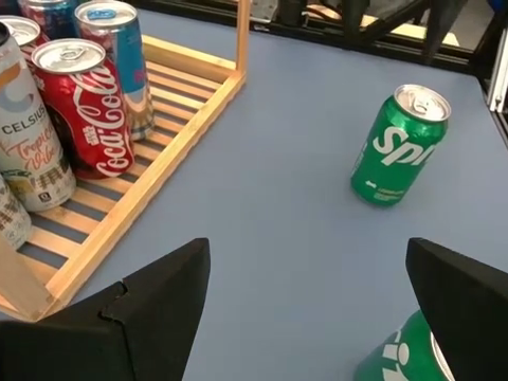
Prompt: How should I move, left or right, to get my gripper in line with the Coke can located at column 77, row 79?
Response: Left, judging by the image.

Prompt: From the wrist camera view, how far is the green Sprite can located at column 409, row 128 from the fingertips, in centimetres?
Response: Looks like 24.2 centimetres.

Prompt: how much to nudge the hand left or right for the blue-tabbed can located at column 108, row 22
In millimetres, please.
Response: Close to 162 millimetres left.

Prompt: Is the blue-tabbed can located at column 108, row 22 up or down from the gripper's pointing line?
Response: The gripper should go up.

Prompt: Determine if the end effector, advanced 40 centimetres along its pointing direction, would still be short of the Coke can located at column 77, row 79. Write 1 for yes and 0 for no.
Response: 0

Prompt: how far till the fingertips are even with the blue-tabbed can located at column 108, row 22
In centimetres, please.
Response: Estimated 24.0 centimetres.

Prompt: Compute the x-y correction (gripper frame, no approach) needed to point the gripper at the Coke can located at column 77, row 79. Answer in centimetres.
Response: Go 17.1 centimetres left and 4.8 centimetres up.

